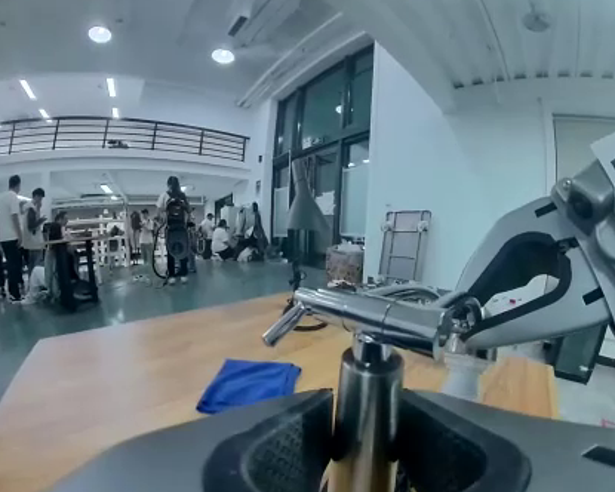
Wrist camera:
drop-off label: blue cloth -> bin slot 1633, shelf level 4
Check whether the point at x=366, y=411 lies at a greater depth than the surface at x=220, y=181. no
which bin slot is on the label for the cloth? Slot 1633
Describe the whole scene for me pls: A gripper's dark jaws are closed around a shiny metal post with a crossbar, above a wooden table with a folded blue cloth on it. Part of a grey robot-like arm or tool is on the right, and a desk lamp stands at the back of the table. Behind that is a big white hall with a green floor, tall dark-framed windows, an upper railing and several people standing around.
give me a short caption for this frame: Gripper holding a metal fixture in a workshop
